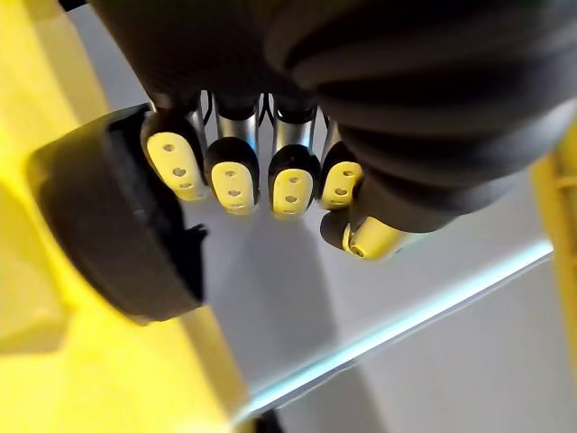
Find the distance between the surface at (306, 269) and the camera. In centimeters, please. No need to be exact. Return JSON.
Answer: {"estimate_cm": 80}
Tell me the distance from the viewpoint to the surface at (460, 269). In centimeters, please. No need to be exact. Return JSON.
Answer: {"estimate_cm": 91}
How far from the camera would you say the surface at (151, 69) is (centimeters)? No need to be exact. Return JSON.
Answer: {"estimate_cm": 7}
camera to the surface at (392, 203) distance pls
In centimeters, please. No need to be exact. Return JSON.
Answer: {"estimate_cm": 8}
